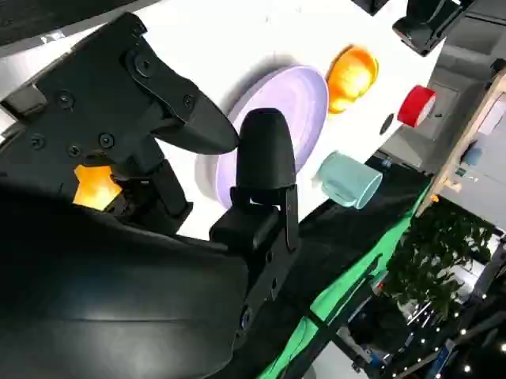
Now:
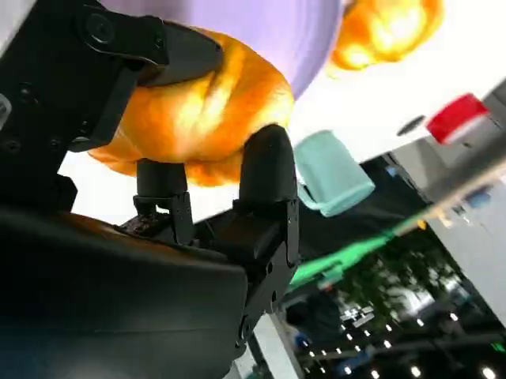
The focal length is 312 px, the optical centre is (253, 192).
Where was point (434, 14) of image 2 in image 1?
[374, 70]
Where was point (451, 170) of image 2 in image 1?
[436, 141]
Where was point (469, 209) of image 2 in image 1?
[468, 167]
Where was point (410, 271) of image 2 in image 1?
[448, 246]
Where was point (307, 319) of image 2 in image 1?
[376, 334]
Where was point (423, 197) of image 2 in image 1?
[423, 172]
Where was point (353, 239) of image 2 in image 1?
[383, 230]
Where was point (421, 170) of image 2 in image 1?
[412, 152]
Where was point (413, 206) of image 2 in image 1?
[418, 183]
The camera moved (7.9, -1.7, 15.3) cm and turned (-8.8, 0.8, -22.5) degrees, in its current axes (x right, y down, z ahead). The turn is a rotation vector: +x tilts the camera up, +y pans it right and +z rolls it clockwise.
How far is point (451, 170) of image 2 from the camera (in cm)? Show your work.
In image 1: (436, 141)
Lens distortion: small
Corrected for the turn = (436, 141) rotated by (8.8, -0.8, 22.5) degrees = (449, 167)
Parallax in y = 167 - 170 = -3 px, too small to triangulate
Depth ≈ 170.3 cm
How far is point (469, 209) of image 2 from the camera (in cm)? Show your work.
In image 1: (468, 167)
Lens distortion: small
Corrected for the turn = (468, 167) rotated by (8.8, -0.8, 22.5) degrees = (465, 203)
Parallax in y = 203 - 209 = -6 px, too small to triangulate
Depth ≈ 187.1 cm
